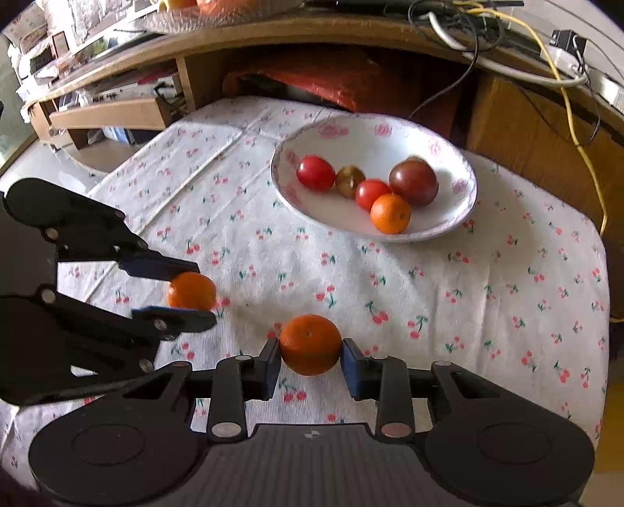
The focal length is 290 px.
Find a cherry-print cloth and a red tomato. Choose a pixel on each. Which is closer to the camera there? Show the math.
Cherry-print cloth: at (506, 296), depth ≈ 18.7 cm
Red tomato: at (315, 173), depth ≈ 23.1 cm
Compare the depths: 18.7 < 23.1
Closer to the camera: cherry-print cloth
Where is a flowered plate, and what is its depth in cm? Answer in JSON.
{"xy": [373, 143], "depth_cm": 28.1}
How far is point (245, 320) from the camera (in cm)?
19.2
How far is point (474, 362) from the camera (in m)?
0.164
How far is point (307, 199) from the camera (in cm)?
23.5
